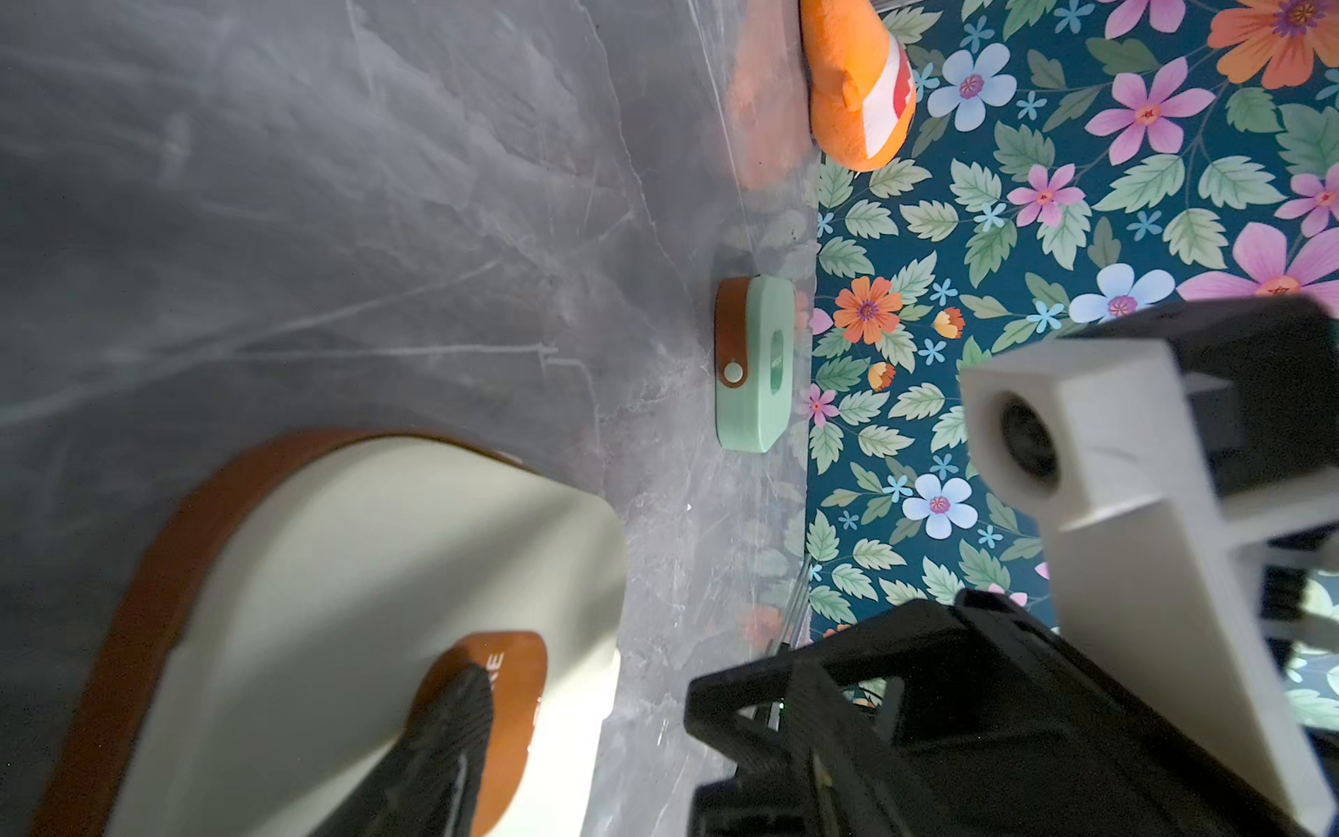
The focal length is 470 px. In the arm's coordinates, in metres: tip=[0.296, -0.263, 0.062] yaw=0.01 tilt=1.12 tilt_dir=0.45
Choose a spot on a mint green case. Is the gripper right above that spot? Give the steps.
Mint green case: pixel (750, 408)
Where the gripper would land: (546, 651)
Offset right in the image: about 0.178 m
Offset up in the image: about 0.044 m
Image right, in the arm's axes = (cos(yaw), sin(yaw)) = (cos(0.01), sin(0.01)) = (1.000, 0.010)
Image up, in the arm's axes = (-sin(yaw), cos(yaw)) = (-0.010, 1.000)
Move = offset right * image right + offset up * image up = 0.178 * (1.000, 0.010) + 0.044 * (-0.010, 1.000) = (0.178, 0.046) m
Target = tip + move = (0.296, -0.263) + (0.178, 0.046) = (0.474, -0.217) m
Distance to move = sqrt(0.178^2 + 0.046^2) = 0.184 m
Lined up (within 0.02 m)? 0.184 >= 0.02, so no
